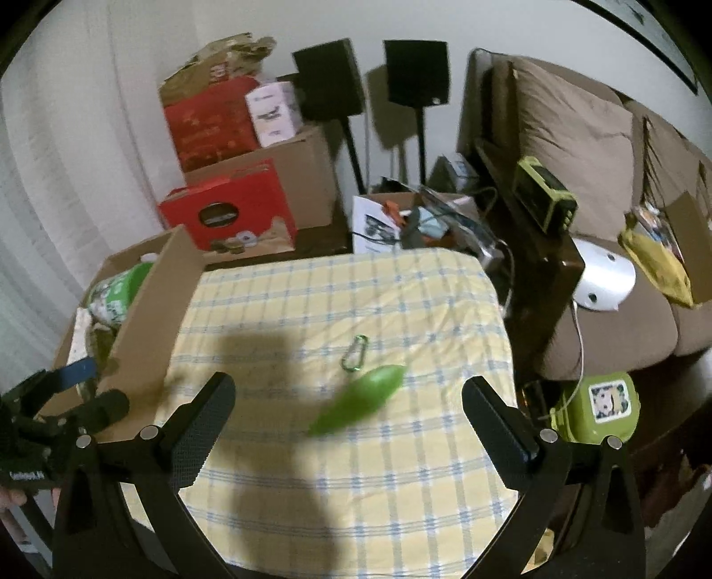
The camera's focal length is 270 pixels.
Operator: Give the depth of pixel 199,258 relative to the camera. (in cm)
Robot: about 40.7 cm
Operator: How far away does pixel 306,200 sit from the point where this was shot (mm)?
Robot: about 691 mm
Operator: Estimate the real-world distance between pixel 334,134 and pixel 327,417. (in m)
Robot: about 0.953 m
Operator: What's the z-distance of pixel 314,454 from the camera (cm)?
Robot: about 22.0 cm
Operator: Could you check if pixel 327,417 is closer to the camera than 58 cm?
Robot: yes
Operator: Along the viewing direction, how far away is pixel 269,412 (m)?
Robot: about 0.254 m
